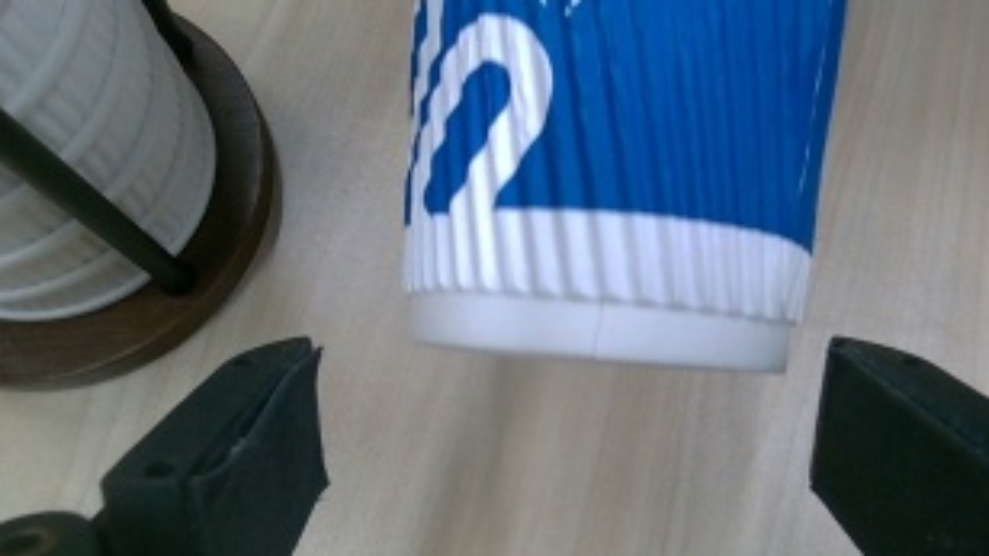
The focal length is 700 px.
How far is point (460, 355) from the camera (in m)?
0.176
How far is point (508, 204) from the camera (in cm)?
8.0
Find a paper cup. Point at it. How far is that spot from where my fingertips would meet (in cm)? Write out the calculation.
Where the fingertips would meet: pixel (561, 380), depth ~ 11.4 cm
Paper cup: pixel (627, 69), depth ~ 7.6 cm
Forward = object depth - fingertip depth = 7.6 - 11.4 = -3.8 cm
Right of the fingertips ~ 0.4 cm
Down from the fingertips ~ -3.7 cm
Distance = sqrt(forward**2 + right**2 + down**2) = sqrt((-3.8)**2 + 0.4**2 + (-3.7)**2) = 5.3 cm
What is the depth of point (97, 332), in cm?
16.1
